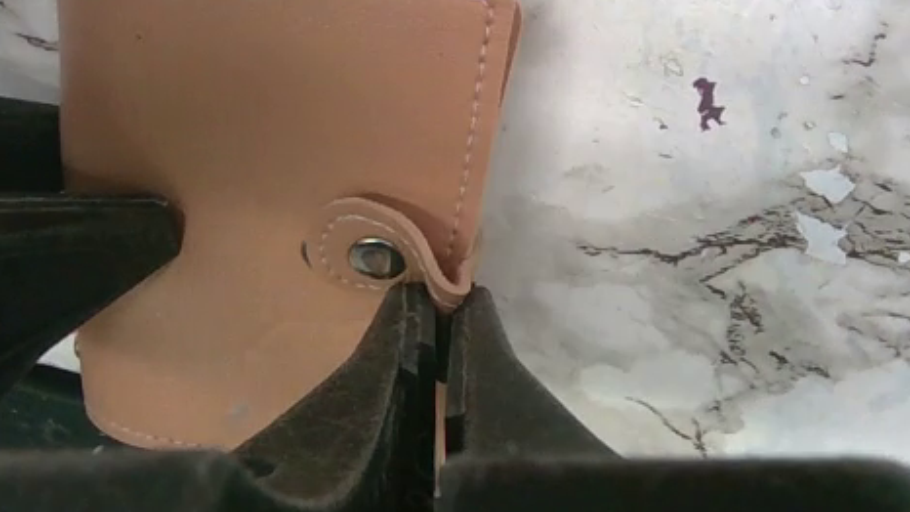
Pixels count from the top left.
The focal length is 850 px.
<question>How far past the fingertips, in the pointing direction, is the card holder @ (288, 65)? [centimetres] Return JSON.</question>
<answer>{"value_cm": 2.1}</answer>
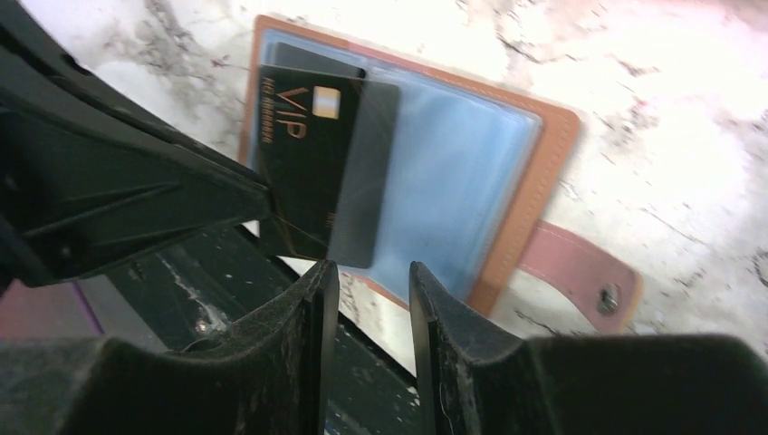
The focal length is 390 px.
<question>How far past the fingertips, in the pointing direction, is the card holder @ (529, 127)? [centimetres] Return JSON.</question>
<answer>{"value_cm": 3.7}</answer>
